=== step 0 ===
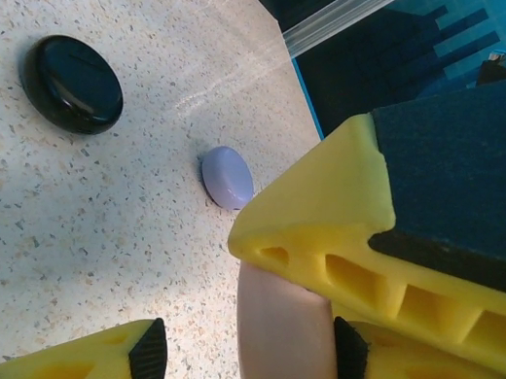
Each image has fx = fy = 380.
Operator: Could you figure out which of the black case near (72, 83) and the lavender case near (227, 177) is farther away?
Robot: The lavender case.
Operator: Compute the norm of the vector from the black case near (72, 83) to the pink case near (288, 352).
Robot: Approx. 157 millimeters.
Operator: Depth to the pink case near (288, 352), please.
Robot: Approx. 67 millimeters.
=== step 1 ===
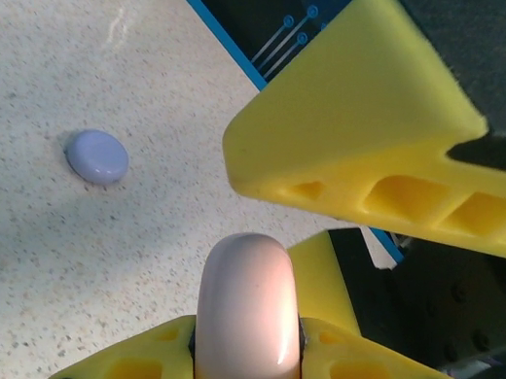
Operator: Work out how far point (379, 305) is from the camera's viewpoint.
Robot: Approx. 150 millimeters.
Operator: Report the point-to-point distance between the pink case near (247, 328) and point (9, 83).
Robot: Approx. 335 millimeters.
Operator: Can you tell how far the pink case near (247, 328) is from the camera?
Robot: Approx. 64 millimeters.
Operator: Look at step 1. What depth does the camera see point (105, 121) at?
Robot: Approx. 359 millimeters.
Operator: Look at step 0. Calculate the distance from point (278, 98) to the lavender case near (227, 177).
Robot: Approx. 283 millimeters.
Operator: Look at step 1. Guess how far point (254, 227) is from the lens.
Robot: Approx. 421 millimeters.
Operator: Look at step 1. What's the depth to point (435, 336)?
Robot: Approx. 134 millimeters.
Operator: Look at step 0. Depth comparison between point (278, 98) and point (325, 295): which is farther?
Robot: Point (278, 98).
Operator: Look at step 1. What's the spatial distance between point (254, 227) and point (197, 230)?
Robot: Approx. 81 millimeters.
